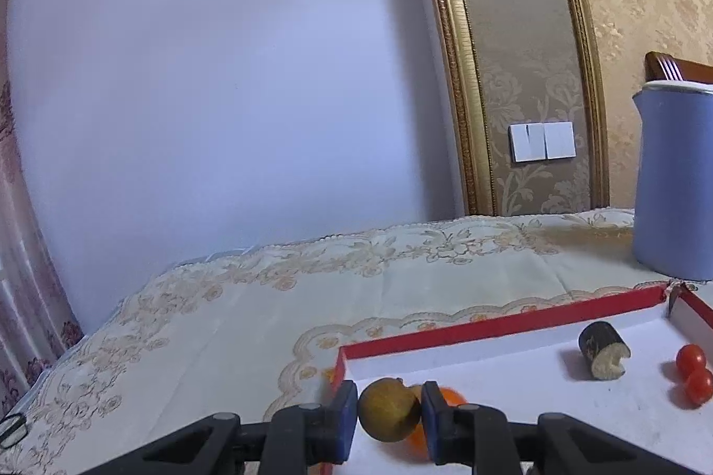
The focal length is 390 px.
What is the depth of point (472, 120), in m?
0.809
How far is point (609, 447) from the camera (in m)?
0.080
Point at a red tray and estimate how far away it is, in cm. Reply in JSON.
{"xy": [507, 322], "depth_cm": 31.8}
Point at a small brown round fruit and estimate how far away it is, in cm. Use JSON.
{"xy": [389, 410], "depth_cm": 13.2}
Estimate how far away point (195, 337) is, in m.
0.447
